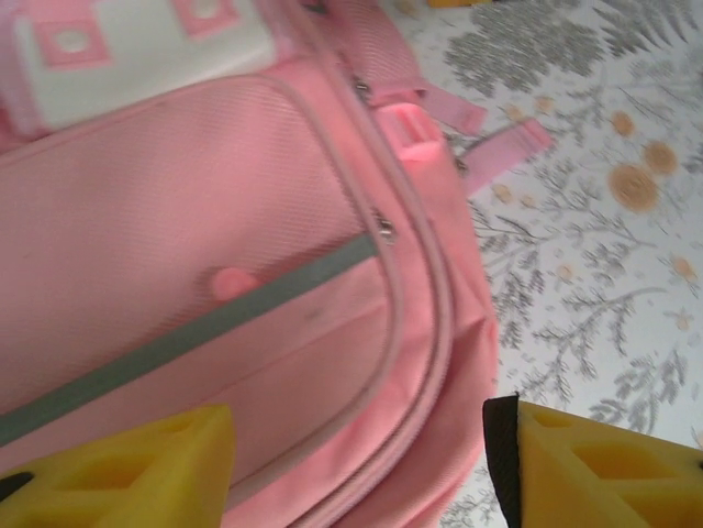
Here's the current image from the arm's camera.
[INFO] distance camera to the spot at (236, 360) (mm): 153
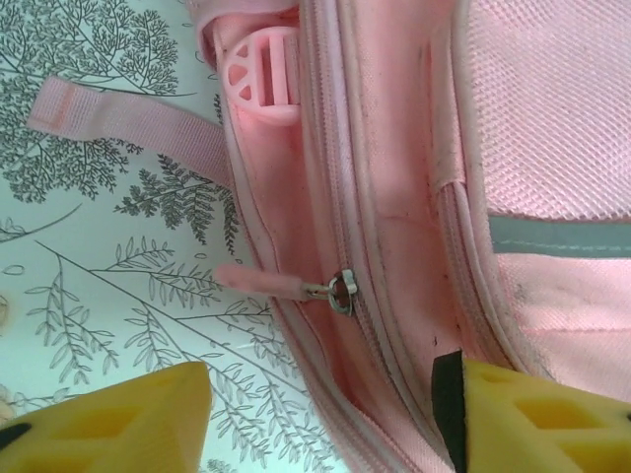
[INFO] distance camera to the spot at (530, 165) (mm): 113
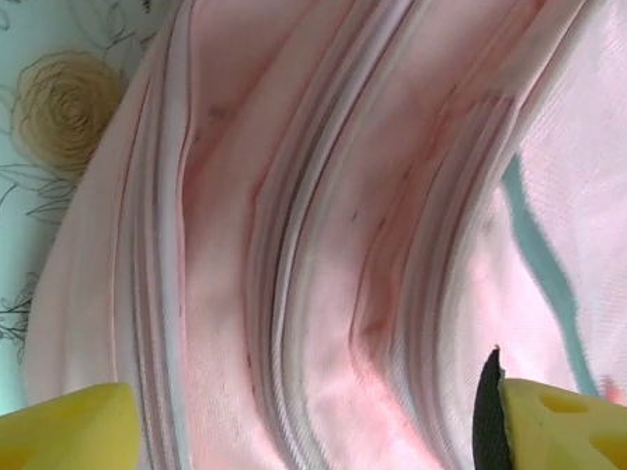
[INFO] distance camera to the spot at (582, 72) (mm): 148
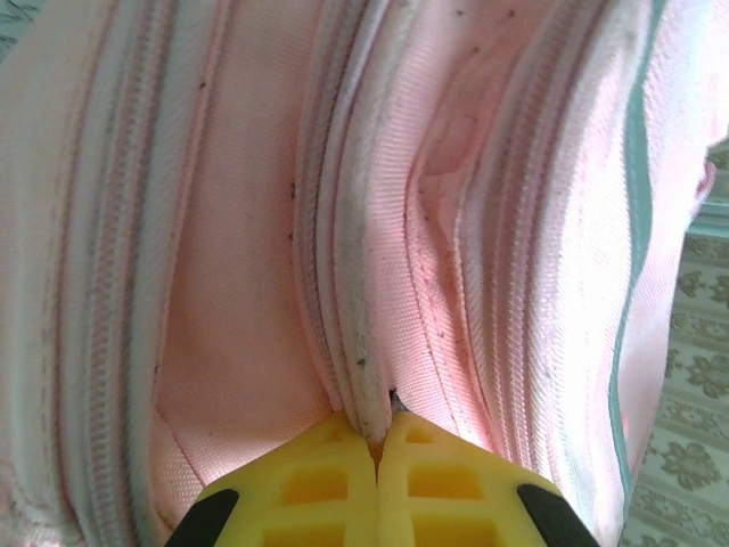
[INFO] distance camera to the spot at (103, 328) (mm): 79
